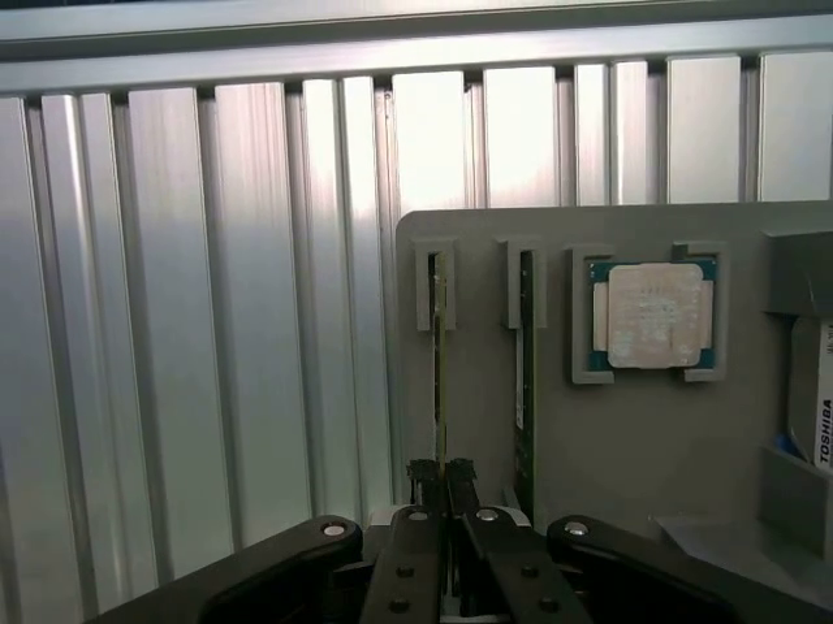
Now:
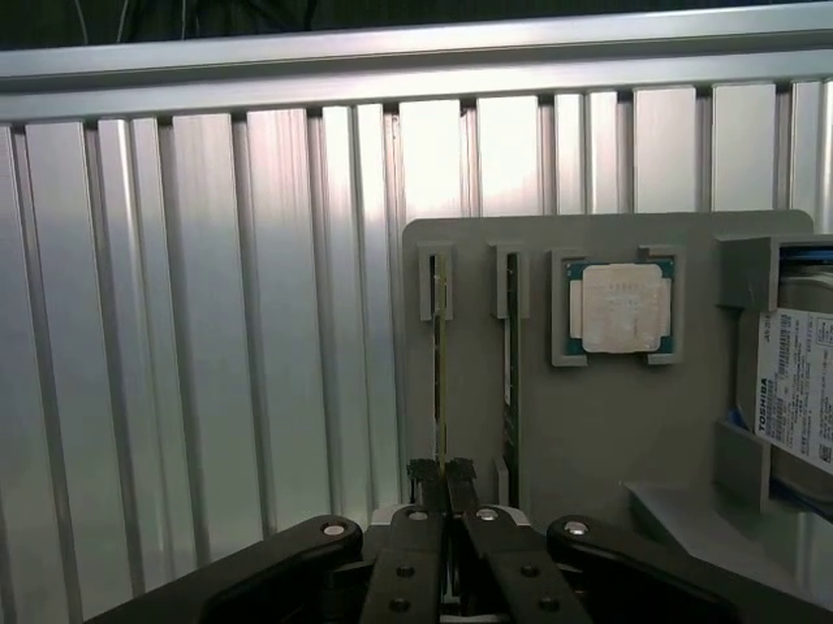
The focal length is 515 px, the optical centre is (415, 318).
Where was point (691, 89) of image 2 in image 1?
[736, 58]
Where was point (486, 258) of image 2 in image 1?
[494, 256]
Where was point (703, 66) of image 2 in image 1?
[750, 31]
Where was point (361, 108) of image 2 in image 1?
[347, 82]
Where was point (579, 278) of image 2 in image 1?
[605, 281]
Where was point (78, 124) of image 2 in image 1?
[18, 100]
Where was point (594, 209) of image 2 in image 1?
[620, 200]
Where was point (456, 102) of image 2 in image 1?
[459, 74]
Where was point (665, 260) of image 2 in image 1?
[706, 259]
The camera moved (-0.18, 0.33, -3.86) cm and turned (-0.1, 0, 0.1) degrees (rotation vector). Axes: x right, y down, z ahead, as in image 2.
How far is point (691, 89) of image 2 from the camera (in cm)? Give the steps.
Same point in image 1: (736, 58)
Lens distortion: small
With the camera's turn undone = (736, 58) rotated by (0.1, 0, -0.1) degrees = (736, 56)
Parallax in x = 736 - 691 = 45 px
Pixels from centre = 736 - 415 = 321 px
Depth = (focal length * move right - pixels from centre * move ahead) / parallax = (515 * (-0.18) - 321 * (-3.86)) / 45 = (-92.7 - (-1239.06)) / 45 = 1146.36 / 45 = 25.5 cm
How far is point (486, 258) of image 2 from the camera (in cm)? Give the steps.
Same point in image 1: (494, 256)
Lens distortion: small
With the camera's turn undone = (494, 256) rotated by (0.1, 0, -0.1) degrees = (494, 255)
Parallax in x = 494 - 486 = 8 px, too small to triangulate
Depth: about 25.9 cm
